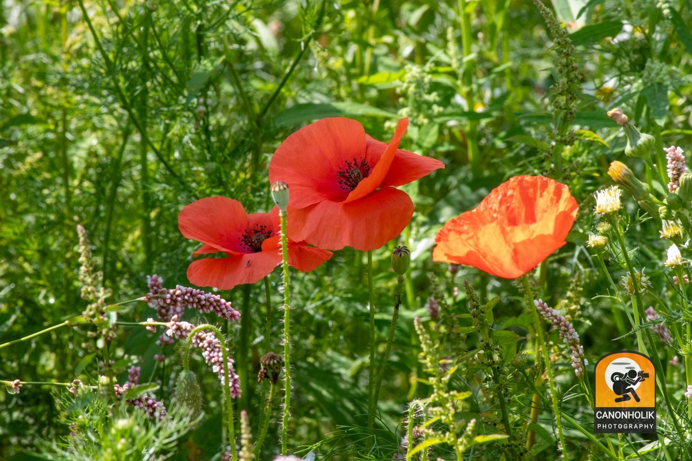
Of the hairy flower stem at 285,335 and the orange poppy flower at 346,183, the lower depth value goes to the hairy flower stem.
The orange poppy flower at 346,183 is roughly 7.7 cm across.
